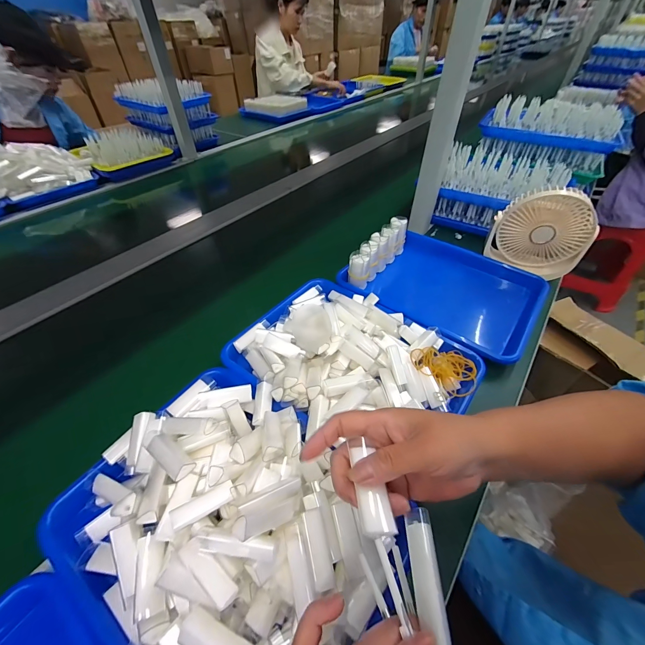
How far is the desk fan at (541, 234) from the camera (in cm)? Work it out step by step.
Endpoints: (489, 234), (598, 234)
Physical size ≈ 20.2 cm
Size in pixels = 598 − 489 = 109 px
Focal length ≈ 300 px
Distance from the camera = focal length × physical size ÷ size in pixels = 300 × 20.2 ÷ 109 = 55.6 cm
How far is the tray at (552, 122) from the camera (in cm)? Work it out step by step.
Endpoints: (482, 119), (621, 135)
Physical size ≈ 36.2 cm
Size in pixels = √((621 − 482)² + (135 − 119)²) = 140 px
Distance from the camera = focal length × physical size ÷ size in pixels = 300 × 36.2 ÷ 140 = 77.6 cm
